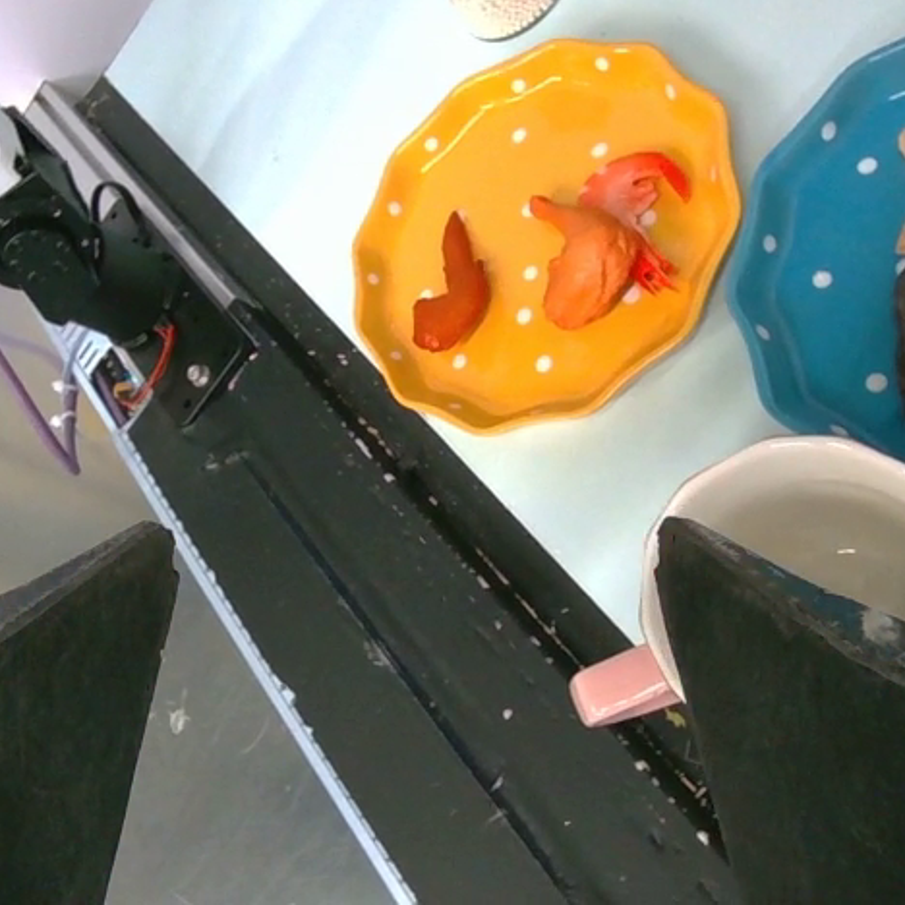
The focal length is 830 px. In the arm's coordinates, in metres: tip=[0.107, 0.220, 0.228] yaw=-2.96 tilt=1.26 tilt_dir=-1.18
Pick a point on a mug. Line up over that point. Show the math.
Mug: pixel (840, 513)
Going straight down, the gripper lands at: (721, 630)
Offset right in the image ~ 0.055 m
Offset up in the image ~ 0.024 m
Image right, in the arm's axes = (cos(yaw), sin(yaw)) = (cos(-2.96), sin(-2.96)) = (-0.984, -0.181)
Image up, in the arm's axes = (-sin(yaw), cos(yaw)) = (0.181, -0.984)
Move = offset right * image right + offset up * image up = 0.055 * (-0.984, -0.181) + 0.024 * (0.181, -0.984) = (-0.050, -0.034) m
Target = tip + move = (0.107, 0.220) + (-0.050, -0.034) = (0.057, 0.186) m
Length of the move = sqrt((-0.050)**2 + (-0.034)**2) = 0.060 m
Lined up to begin with (within 0.02 m)? 0.060 >= 0.02, so no
